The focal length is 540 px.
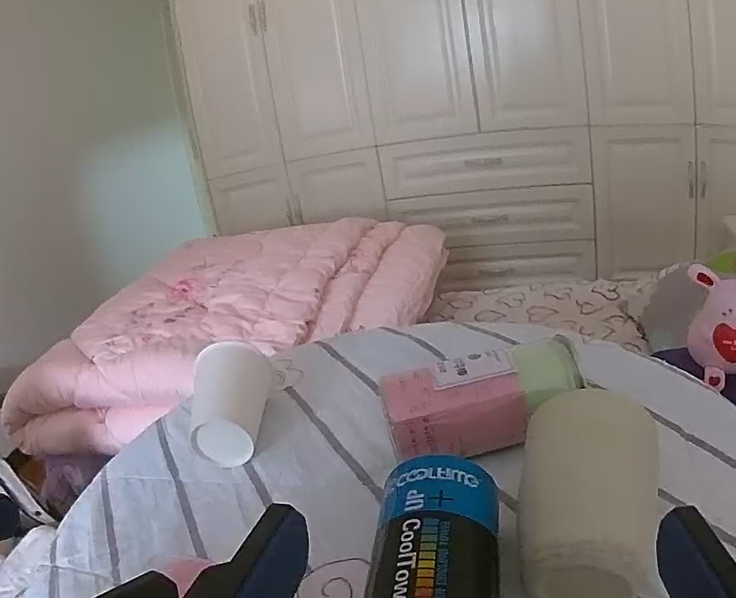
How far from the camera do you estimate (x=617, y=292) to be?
1.431 meters

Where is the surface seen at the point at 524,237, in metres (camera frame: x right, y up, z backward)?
(0.581, 0.242, -1.986)

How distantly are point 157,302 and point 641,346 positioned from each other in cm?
122.0

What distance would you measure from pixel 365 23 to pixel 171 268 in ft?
3.604

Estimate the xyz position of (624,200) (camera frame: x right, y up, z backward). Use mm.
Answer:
(918, 387, -1812)

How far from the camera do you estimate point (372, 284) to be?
132.7 centimetres

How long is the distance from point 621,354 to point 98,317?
1.372 meters

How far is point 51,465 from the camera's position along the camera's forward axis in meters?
1.214

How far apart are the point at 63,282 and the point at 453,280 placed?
1.966 metres

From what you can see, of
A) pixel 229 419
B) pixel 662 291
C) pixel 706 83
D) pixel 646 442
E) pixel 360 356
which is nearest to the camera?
pixel 646 442

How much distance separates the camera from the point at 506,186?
1940 millimetres

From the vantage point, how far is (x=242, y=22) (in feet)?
6.435

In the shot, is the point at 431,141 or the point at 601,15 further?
the point at 431,141

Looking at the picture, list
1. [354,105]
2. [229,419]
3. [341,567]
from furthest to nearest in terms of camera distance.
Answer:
1. [354,105]
2. [229,419]
3. [341,567]

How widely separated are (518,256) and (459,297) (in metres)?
0.497

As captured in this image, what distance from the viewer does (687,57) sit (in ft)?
5.023

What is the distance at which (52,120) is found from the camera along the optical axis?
237.2 centimetres

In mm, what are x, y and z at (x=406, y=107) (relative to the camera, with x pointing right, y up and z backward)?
(119, 711, -1933)

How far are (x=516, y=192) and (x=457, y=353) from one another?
1.582m

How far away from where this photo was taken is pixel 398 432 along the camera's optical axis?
0.327m

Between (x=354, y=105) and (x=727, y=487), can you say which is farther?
(x=354, y=105)

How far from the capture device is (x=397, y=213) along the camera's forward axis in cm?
210.4

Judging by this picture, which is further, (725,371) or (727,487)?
(725,371)
